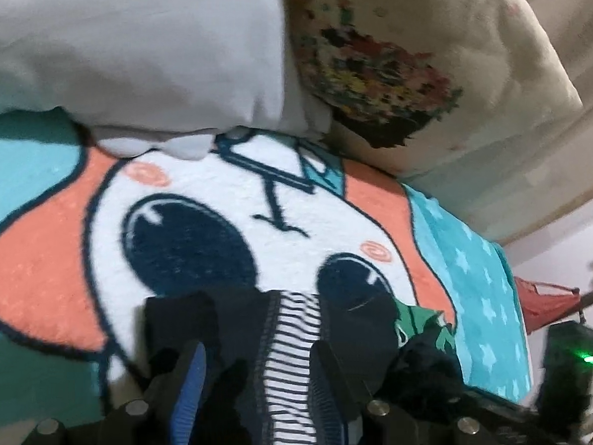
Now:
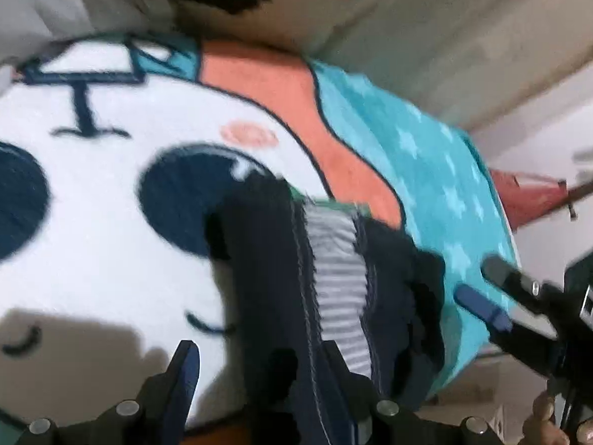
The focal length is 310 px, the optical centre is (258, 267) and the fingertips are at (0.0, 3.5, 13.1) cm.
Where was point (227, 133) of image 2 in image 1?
[364, 248]
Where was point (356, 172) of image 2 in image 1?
[431, 285]
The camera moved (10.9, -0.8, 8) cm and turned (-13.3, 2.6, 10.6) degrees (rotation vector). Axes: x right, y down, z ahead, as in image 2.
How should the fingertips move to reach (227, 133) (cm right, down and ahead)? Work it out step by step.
In image 1: (364, 248)
Lens distortion: too large to triangulate
Estimated depth ≈ 22.1 cm
Right of the camera ≈ -2.4 cm
Down from the camera ≈ -10.2 cm
Offset = (right, down, depth) − fingertips = (-2.4, -10.2, 22.1) − (0.0, 3.5, 13.1) = (-2.4, -13.7, 9.0) cm
Between the fingers? no
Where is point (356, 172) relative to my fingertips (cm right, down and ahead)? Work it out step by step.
In image 1: (431, 285)
Lens distortion: too large to triangulate
Estimated depth ≈ 28.6 cm
Right of the camera ≈ 9.8 cm
Down from the camera ≈ -9.4 cm
Offset = (right, down, depth) − fingertips = (9.8, -9.4, 28.6) − (0.0, 3.5, 13.1) = (9.8, -12.9, 15.5) cm
Between the fingers? no
